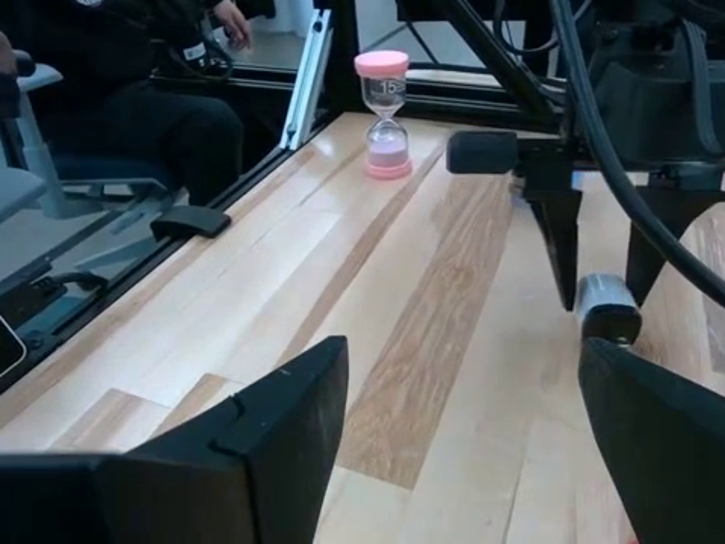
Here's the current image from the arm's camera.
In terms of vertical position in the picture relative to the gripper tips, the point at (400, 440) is further down.
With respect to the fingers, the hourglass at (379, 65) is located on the left.
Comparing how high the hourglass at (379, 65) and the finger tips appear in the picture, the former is higher.
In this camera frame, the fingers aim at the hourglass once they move up.
